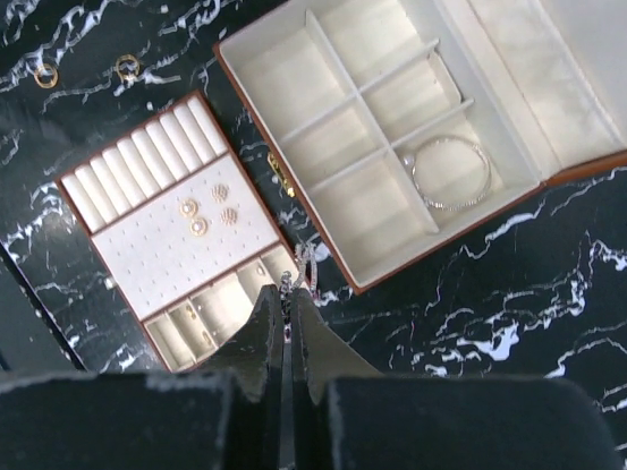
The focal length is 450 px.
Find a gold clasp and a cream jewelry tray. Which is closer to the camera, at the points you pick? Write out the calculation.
Gold clasp: pixel (273, 165), depth ≈ 35.7 cm
Cream jewelry tray: pixel (186, 238), depth ≈ 39.7 cm
Depths: 35.7 < 39.7
Closer to the camera: gold clasp
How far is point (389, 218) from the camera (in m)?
0.405
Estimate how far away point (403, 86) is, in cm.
40.0
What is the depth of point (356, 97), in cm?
37.2
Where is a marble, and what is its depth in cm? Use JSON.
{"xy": [539, 292], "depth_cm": 40.8}
